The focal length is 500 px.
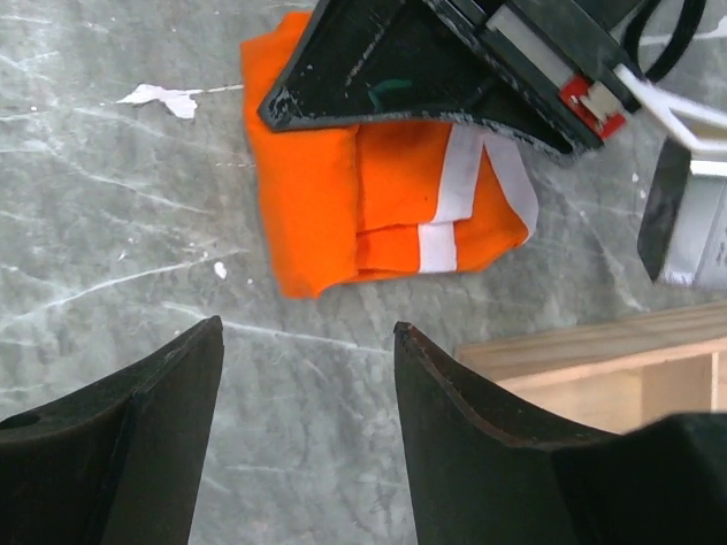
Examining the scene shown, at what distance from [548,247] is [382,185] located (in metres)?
0.110

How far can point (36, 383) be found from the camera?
0.230 m

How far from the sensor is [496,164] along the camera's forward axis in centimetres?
23.9

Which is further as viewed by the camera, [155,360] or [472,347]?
[472,347]

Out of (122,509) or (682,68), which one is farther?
(682,68)

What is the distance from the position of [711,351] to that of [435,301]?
0.434ft

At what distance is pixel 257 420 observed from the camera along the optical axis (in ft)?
0.848

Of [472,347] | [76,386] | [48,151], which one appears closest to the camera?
[48,151]

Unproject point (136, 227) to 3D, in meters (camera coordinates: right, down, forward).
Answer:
(-0.108, -0.022, 0.229)

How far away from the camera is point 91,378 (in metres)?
0.236

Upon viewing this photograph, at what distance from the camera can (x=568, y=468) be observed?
0.046 meters

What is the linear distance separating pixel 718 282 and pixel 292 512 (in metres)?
0.226

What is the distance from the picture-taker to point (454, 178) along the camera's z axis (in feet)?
0.756

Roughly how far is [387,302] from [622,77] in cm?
15.2

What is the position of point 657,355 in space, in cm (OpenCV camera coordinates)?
(13.8, 3.9, 24.7)

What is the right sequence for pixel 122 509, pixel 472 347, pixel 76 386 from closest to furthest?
pixel 122 509 → pixel 76 386 → pixel 472 347

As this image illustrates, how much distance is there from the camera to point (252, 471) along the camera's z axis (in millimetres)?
263

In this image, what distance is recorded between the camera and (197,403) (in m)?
0.115

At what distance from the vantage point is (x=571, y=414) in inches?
11.69

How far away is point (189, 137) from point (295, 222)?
71mm

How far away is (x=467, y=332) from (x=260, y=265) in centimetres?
11.8

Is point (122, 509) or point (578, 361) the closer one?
point (122, 509)

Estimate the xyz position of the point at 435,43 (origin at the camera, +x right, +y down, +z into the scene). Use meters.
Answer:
(0.024, -0.079, 0.173)
